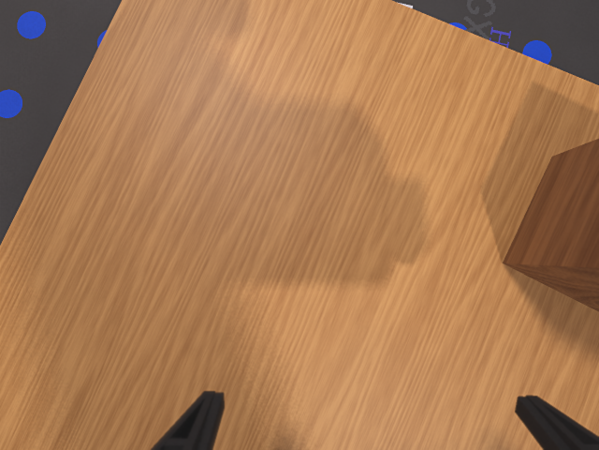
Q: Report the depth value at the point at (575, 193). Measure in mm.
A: 139 mm
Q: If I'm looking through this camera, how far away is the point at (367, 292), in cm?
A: 16.4 cm
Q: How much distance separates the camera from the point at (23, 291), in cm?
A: 16.4 cm
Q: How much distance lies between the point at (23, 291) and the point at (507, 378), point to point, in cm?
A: 21.6 cm
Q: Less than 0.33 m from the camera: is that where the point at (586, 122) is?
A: yes
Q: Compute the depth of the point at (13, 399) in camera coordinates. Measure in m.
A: 0.160 m
